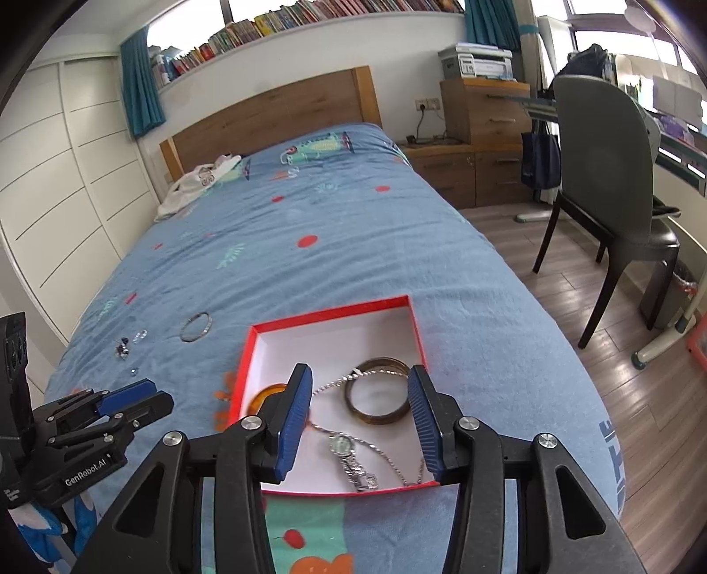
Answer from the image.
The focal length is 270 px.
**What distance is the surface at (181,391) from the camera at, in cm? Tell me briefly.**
The distance between the lens and the surface at (181,391) is 31.3 cm.

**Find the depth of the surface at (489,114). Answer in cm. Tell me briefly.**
From the viewpoint of this photo, the surface at (489,114) is 117.8 cm away.

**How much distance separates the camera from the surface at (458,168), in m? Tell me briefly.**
The z-distance from the camera to the surface at (458,168) is 1.420 m.

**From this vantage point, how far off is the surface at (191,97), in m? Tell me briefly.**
Seen from the camera, the surface at (191,97) lies at a depth of 1.235 m.

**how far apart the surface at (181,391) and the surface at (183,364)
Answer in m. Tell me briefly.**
Taking depth into account, the surface at (181,391) and the surface at (183,364) are 0.054 m apart.

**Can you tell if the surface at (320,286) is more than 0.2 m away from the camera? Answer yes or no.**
Yes

